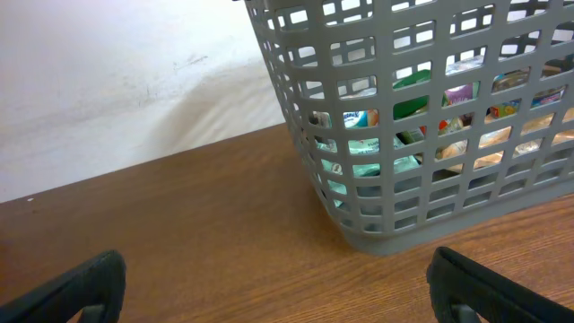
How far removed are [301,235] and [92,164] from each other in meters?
0.50

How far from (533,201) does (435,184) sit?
0.15m

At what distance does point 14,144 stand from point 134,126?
22.0 cm

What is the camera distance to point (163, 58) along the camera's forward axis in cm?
52.7

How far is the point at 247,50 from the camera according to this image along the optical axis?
1.796ft

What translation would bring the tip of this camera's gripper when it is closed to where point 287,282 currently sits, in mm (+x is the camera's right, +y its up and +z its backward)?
(0, -87, -198)

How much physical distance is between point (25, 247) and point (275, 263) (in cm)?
41.3

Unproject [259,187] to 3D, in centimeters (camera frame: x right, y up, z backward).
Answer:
(-4.3, -3.8, -44.7)

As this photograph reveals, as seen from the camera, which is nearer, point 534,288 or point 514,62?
point 514,62

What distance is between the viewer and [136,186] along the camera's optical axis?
533 mm

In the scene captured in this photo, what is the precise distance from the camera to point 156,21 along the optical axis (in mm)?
498

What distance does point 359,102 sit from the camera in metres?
0.19

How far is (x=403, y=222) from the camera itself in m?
0.27

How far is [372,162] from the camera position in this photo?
21.8 cm

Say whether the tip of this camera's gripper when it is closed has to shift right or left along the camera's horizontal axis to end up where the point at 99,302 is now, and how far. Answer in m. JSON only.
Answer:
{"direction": "left", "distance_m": 0.049}

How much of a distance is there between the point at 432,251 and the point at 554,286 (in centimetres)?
9.1

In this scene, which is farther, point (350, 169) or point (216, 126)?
point (216, 126)

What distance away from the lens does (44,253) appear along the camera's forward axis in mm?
421

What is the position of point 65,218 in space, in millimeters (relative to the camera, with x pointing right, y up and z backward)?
(-381, -96, -493)

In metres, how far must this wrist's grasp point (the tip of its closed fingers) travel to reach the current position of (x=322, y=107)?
0.13

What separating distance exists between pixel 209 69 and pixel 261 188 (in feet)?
0.87

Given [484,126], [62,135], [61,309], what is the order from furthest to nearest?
[62,135] → [484,126] → [61,309]

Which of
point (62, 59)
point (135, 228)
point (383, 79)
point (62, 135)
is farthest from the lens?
point (62, 135)

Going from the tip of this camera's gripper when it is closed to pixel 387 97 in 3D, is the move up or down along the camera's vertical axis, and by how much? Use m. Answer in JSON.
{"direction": "up", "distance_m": 0.075}

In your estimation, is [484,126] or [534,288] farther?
[534,288]

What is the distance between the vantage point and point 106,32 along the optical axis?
1.616ft

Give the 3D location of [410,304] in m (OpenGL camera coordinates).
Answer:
(0.105, -0.122, -0.248)
